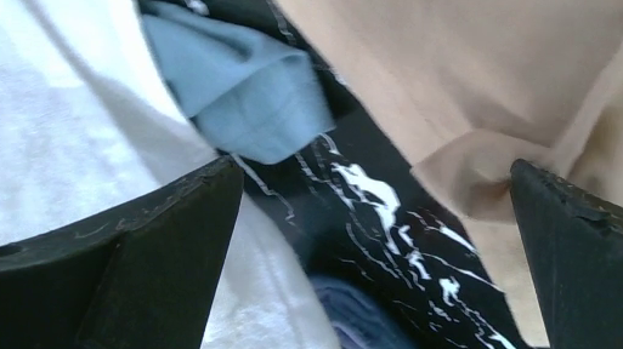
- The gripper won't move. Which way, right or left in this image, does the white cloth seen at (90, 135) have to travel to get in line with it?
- right
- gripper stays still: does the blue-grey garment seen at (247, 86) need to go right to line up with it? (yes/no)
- yes
